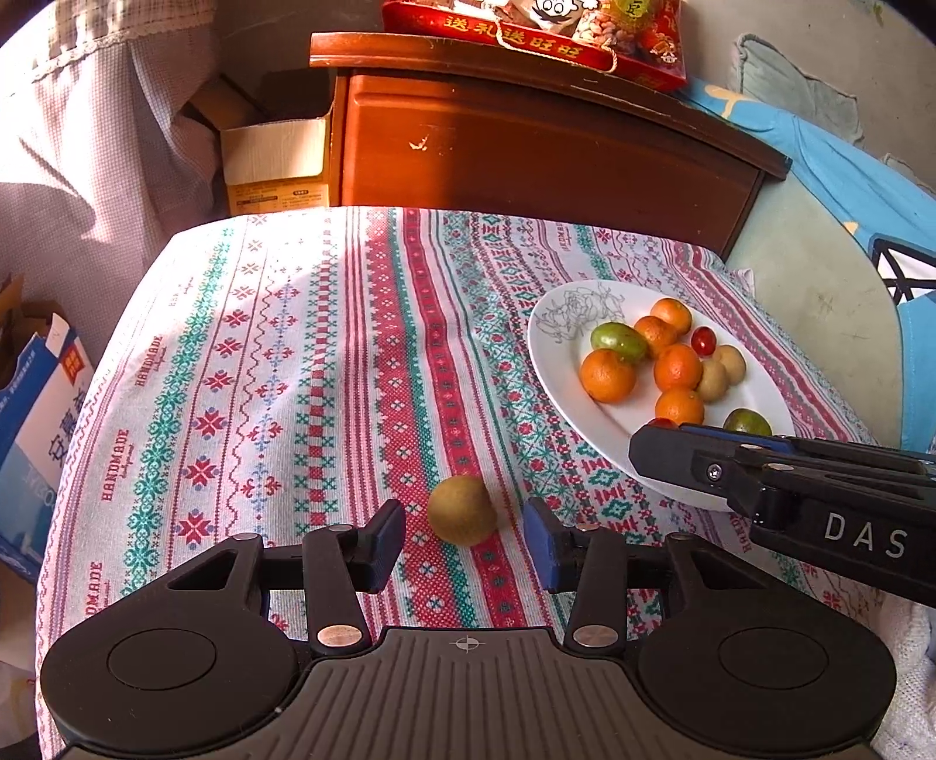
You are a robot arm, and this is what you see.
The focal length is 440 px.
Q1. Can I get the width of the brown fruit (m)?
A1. 0.027

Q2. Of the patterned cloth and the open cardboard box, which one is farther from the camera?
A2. open cardboard box

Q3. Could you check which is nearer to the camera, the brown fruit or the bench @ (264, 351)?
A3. brown fruit

